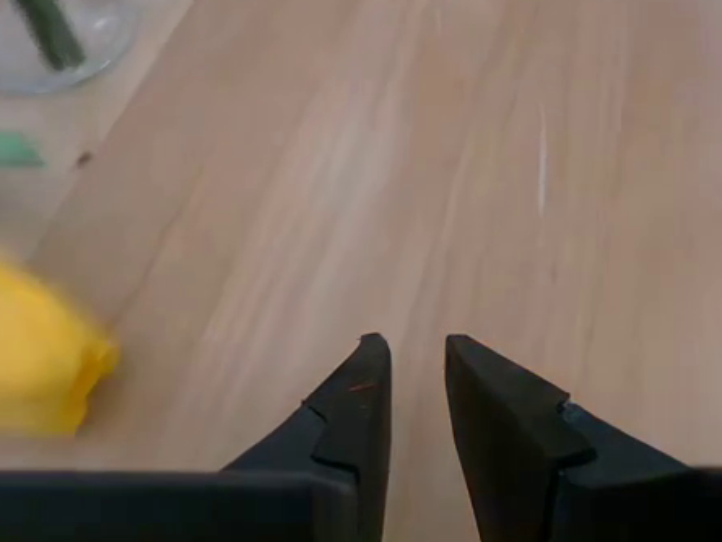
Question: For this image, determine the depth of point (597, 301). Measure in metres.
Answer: 0.14 metres

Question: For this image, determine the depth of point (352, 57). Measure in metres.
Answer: 0.16 metres

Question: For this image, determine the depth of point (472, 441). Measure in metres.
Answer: 0.09 metres

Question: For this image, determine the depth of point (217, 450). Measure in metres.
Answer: 0.12 metres

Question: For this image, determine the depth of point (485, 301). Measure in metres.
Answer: 0.14 metres

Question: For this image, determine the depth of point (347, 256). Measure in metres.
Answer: 0.14 metres

